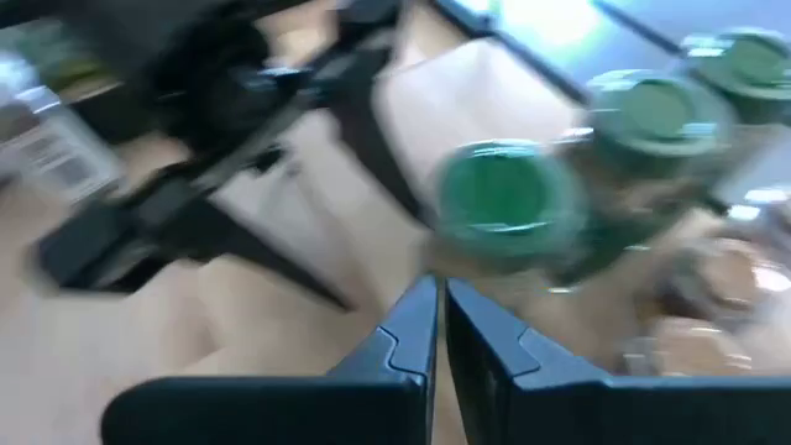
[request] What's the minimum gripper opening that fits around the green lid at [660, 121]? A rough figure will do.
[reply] 48 millimetres.
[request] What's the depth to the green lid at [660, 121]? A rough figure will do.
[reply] 137 millimetres.
